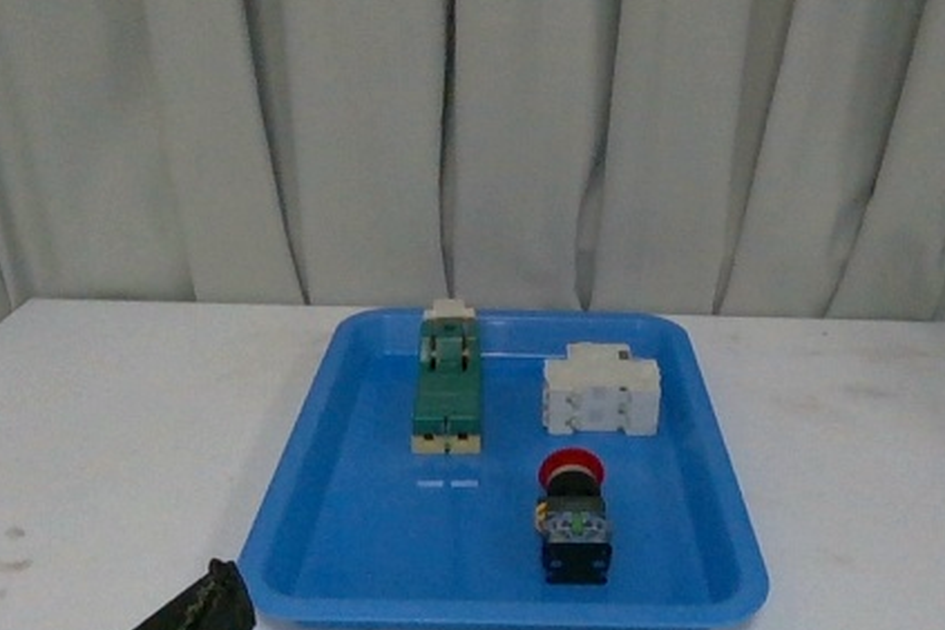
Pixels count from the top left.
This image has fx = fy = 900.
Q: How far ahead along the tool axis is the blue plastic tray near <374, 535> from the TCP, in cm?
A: 32.6 centimetres.
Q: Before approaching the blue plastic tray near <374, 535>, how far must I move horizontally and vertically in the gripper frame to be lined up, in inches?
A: Left by 3.5 inches / down by 10.2 inches.
